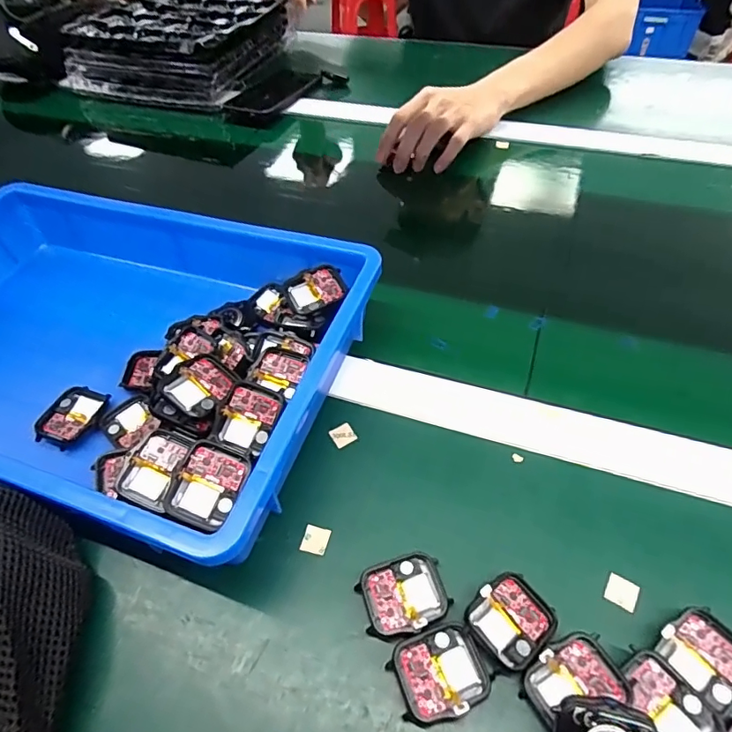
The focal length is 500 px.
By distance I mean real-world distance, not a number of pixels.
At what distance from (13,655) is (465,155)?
0.623m

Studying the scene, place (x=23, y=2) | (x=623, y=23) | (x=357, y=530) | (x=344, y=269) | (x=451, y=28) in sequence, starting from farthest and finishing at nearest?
(x=451, y=28) → (x=23, y=2) → (x=623, y=23) → (x=344, y=269) → (x=357, y=530)

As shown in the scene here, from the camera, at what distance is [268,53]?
78.7cm

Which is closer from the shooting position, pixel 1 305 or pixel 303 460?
pixel 303 460

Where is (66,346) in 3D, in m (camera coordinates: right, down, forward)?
(-0.312, -0.021, 0.518)

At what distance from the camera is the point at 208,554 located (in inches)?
9.32

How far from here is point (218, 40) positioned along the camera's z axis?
2.209ft

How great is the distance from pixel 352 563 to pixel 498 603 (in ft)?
0.281

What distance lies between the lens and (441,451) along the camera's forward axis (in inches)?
13.50

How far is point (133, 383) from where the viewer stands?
0.371 metres

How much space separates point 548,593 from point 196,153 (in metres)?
0.774

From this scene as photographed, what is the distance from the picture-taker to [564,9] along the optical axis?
907mm

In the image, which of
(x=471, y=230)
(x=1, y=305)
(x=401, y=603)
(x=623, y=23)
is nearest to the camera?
(x=401, y=603)

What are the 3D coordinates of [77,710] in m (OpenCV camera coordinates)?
(-0.148, 0.176, 0.254)

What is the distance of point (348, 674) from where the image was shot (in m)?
0.261

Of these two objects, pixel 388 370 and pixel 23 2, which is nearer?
pixel 388 370

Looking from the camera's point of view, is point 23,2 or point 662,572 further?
point 23,2

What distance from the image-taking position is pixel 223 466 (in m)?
0.272

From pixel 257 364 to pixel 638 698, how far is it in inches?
10.80

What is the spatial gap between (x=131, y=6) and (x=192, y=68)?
232 millimetres

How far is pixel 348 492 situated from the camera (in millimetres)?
326

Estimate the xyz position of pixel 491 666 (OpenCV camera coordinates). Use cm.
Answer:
(6.4, 15.2, 25.2)

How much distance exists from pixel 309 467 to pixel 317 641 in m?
0.104
